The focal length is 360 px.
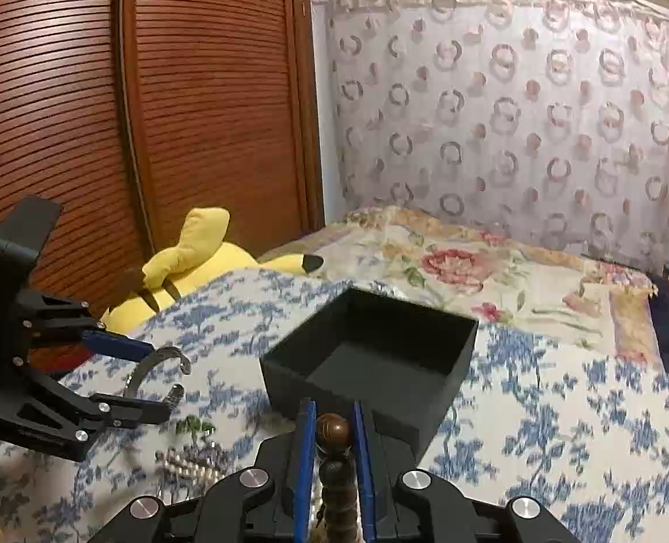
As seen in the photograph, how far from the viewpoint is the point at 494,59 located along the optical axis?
1.609 m

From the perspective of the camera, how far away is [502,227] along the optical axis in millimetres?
1980

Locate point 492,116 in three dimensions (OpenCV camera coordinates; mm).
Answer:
(887, -920, 1762)

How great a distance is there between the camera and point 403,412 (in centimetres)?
26.3

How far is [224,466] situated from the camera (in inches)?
8.73

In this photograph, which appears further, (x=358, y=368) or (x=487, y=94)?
(x=487, y=94)

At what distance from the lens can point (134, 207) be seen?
0.864 m

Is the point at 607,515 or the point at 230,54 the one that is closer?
the point at 607,515

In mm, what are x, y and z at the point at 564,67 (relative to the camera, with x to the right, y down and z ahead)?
(1235, -1179, 1407)

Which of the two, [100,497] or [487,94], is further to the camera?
[487,94]

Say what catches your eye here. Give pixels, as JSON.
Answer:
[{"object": "wooden wardrobe", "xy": [47, 106]}, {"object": "dark wooden bead bracelet", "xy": [336, 499]}, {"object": "bangle", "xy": [145, 366]}]

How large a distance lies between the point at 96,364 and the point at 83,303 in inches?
6.38

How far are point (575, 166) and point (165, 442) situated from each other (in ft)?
7.038

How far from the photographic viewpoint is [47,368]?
2.149 feet

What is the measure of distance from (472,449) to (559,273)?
1.114 meters

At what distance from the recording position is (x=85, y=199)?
28.73 inches

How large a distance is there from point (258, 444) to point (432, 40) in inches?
88.02

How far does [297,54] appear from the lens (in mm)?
1228
